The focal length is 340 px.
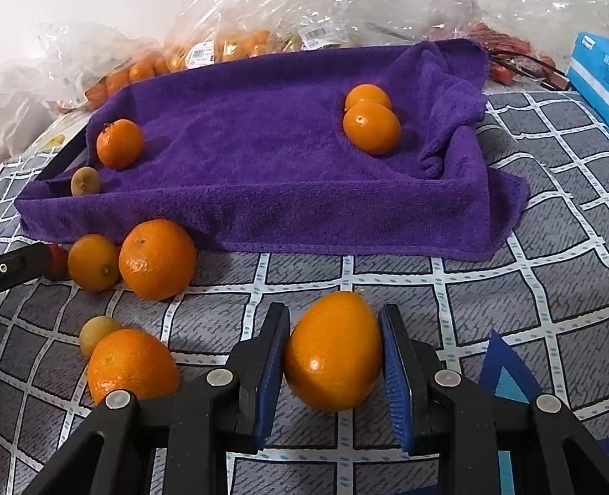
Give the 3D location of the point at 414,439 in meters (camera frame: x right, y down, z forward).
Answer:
(0.023, 0.042, 0.063)

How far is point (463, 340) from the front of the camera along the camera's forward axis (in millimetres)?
123

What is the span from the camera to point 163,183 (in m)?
0.228

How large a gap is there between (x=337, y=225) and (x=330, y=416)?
0.272 feet

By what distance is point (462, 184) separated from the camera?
0.132 metres

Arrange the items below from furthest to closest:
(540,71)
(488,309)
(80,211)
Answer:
(540,71), (80,211), (488,309)

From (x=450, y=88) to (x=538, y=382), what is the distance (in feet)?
0.565

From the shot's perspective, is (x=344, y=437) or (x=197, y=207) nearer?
(x=344, y=437)

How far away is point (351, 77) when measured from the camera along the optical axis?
0.911ft

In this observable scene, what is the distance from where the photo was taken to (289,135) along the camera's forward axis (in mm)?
237

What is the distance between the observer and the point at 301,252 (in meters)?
0.168

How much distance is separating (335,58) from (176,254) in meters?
0.230

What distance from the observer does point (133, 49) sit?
1.279ft

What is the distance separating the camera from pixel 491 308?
12.6 cm

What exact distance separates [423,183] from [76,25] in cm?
47.1

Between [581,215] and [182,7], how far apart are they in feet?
1.671

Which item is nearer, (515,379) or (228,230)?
(515,379)

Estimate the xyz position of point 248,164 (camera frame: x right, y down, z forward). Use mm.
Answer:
(-38, -55, 223)

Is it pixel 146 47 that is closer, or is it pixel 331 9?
pixel 331 9

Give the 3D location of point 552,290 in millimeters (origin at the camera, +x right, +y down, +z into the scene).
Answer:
(107, 20, 119)

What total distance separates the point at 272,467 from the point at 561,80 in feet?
1.320

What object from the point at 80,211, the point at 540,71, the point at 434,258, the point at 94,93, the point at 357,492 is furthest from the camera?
the point at 94,93

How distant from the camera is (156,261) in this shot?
0.149 metres
